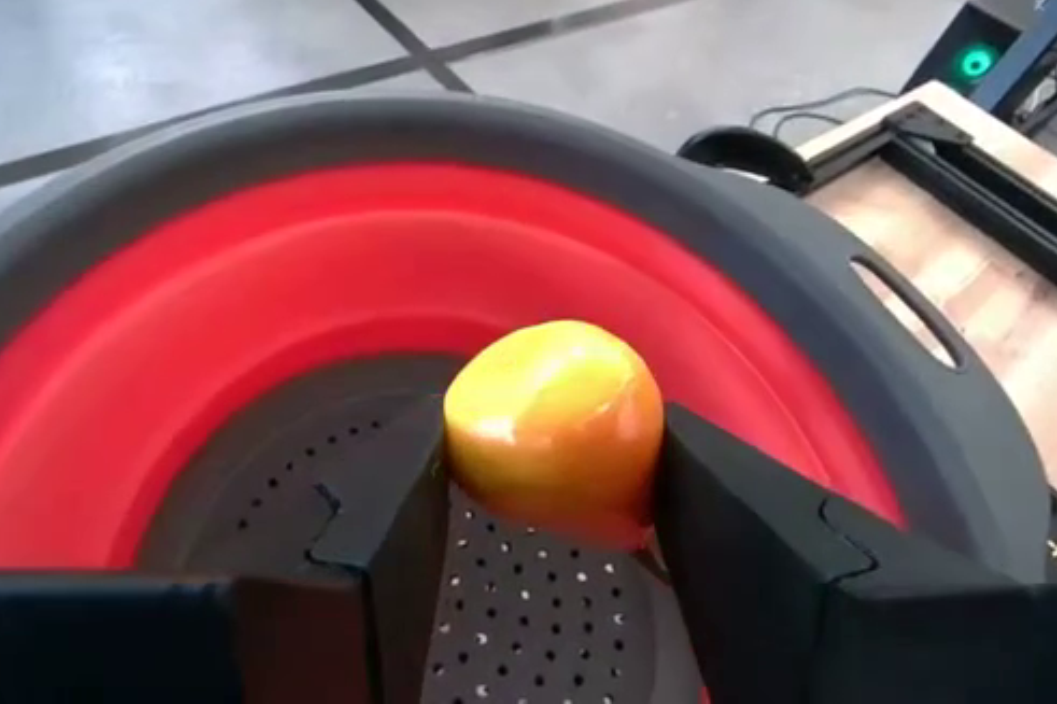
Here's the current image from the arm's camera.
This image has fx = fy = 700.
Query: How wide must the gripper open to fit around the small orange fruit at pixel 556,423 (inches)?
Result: 1.1 inches
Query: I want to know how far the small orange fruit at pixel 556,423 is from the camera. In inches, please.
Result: 3.4 inches
